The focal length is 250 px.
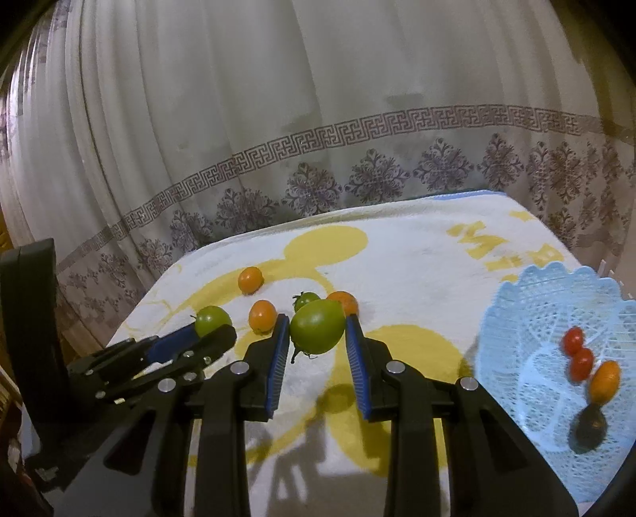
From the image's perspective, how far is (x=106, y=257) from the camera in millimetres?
634

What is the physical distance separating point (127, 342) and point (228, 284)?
0.245 m

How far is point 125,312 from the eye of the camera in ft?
2.606

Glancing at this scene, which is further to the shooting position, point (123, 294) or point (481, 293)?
point (123, 294)

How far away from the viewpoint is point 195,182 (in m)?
0.553

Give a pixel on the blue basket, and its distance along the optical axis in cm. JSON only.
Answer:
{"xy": [517, 318], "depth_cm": 15.4}

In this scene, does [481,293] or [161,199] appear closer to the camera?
[481,293]

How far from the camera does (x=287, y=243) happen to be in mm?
474

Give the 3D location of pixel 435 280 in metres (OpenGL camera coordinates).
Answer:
(0.145, -0.025, -0.269)

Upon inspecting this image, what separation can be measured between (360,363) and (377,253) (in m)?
0.286

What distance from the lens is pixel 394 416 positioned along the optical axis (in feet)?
0.210

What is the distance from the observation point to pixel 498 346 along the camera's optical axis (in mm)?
139

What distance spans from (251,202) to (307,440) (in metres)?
0.513

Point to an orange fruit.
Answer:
(604, 380)

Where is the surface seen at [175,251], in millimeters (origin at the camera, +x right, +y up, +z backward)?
(-393, 26, -611)

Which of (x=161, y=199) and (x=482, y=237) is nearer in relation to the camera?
(x=482, y=237)

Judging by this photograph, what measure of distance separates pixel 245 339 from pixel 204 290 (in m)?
0.155

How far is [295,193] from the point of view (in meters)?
0.553

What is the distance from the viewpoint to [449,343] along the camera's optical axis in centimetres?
19.9
